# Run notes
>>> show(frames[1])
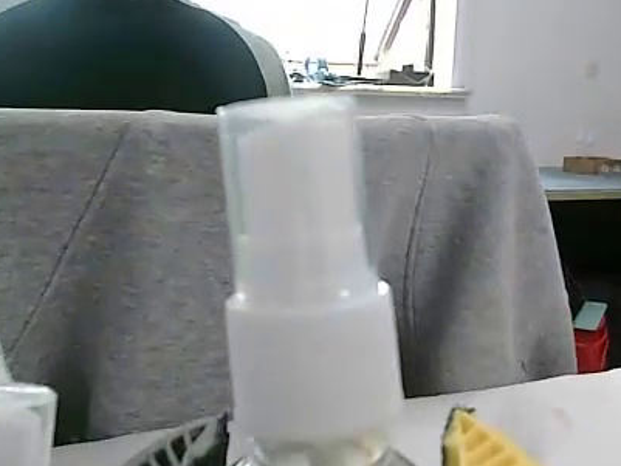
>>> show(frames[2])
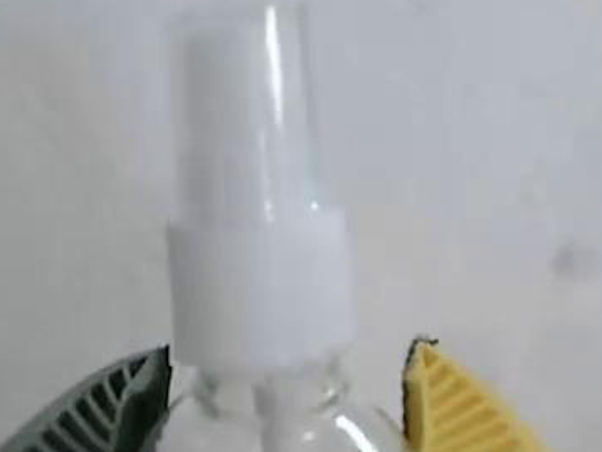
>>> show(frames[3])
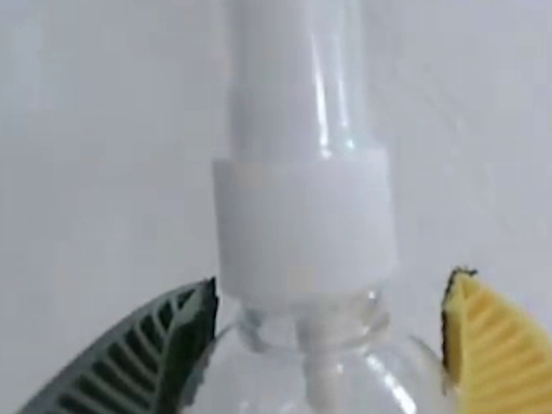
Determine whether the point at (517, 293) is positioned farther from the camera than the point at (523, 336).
Yes.

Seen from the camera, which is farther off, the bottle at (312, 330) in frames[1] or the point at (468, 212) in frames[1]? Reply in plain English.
Looks like the point at (468, 212) in frames[1].

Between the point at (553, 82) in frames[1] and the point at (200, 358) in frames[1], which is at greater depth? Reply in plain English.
It would be the point at (553, 82) in frames[1].

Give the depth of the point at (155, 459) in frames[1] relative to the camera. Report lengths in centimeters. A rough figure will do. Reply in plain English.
10 cm.

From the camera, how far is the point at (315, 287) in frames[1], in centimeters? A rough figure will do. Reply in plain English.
The camera is 9 cm from the point at (315, 287) in frames[1].

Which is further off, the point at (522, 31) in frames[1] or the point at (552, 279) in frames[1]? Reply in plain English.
The farther one is the point at (522, 31) in frames[1].

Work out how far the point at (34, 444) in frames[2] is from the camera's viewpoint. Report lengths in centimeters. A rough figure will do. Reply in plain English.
Close to 12 cm.

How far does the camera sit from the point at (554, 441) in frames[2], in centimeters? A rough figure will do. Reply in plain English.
Depth: 23 cm.

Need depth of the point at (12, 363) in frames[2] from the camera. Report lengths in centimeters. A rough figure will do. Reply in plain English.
About 20 cm.

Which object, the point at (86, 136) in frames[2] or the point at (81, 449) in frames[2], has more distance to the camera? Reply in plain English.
the point at (86, 136) in frames[2]

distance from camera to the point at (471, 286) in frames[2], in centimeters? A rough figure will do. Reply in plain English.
It's 24 cm away.

